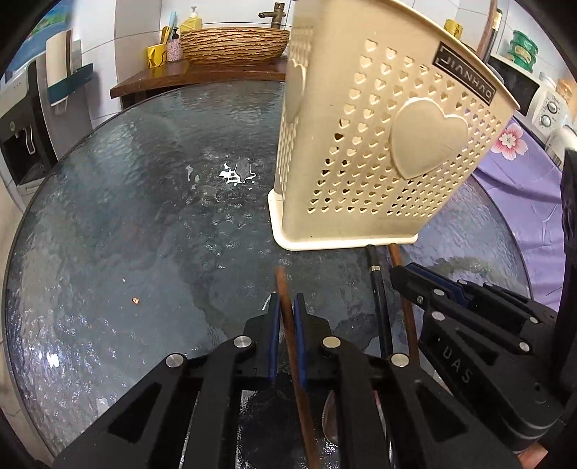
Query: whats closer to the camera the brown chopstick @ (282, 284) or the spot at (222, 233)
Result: the brown chopstick @ (282, 284)
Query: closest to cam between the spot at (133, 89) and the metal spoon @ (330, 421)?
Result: the metal spoon @ (330, 421)
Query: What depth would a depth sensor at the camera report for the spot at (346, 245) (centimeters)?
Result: about 16.1cm
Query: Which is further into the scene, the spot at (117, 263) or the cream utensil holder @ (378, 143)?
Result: the spot at (117, 263)
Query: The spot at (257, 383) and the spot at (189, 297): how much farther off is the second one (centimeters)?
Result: about 5.8cm
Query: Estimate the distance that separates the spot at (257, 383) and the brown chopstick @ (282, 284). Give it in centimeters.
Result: about 7.2cm
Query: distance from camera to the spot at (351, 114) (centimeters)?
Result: about 7.6cm
